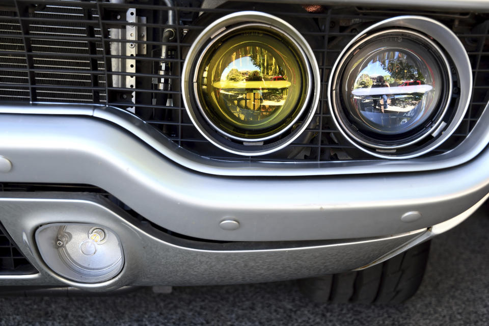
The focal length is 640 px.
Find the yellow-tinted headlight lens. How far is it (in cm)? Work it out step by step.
Location: (251, 84)
Edges: (229, 136), (273, 30)
Apparent size = sqrt((273 - 229)^2 + (136 - 30)^2) = 115 px
Physical size: about 13.9 cm
Distance from the camera = focal length * physical size / apparent size = 640 * 13.9 / 115 = 77.4 cm
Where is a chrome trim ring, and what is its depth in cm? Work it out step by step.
Location: (456, 58)
Edges: (358, 147), (453, 33)
Apparent size = sqrt((453 - 358)^2 + (147 - 33)^2) = 148 px
Physical size: about 17.9 cm
Distance from the camera = focal length * physical size / apparent size = 640 * 17.9 / 148 = 77.4 cm
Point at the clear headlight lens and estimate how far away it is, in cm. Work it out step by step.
Location: (391, 89)
Edges: (353, 138), (430, 40)
Apparent size = sqrt((430 - 353)^2 + (138 - 40)^2) = 125 px
Physical size: about 15.2 cm
Distance from the camera = focal length * physical size / apparent size = 640 * 15.2 / 125 = 77.8 cm
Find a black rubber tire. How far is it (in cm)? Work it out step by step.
Location: (373, 280)
Edges: (304, 295), (425, 268)
Apparent size = sqrt((425 - 304)^2 + (295 - 268)^2) = 124 px
Physical size: about 21.1 cm
Distance from the camera = focal length * physical size / apparent size = 640 * 21.1 / 124 = 108.9 cm
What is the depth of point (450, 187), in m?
0.786
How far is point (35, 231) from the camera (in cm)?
82.0
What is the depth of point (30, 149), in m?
0.748
